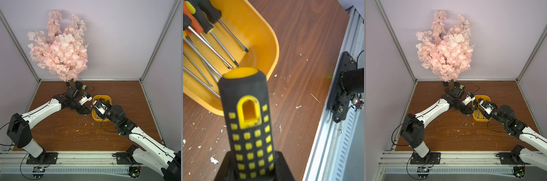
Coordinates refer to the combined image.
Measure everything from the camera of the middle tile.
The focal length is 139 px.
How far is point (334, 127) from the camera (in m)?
0.37
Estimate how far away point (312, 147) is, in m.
0.33
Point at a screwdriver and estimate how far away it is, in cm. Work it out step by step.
Location: (249, 129)
Opposite edges: (227, 132), (271, 125)
Span in the image = √((271 − 227)² + (132 − 125)²) = 45 px
Physical span ≈ 2.1 cm
Depth = focal length × physical span / span in the image = 139 × 2.1 / 45 = 6.5 cm
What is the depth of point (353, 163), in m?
0.38
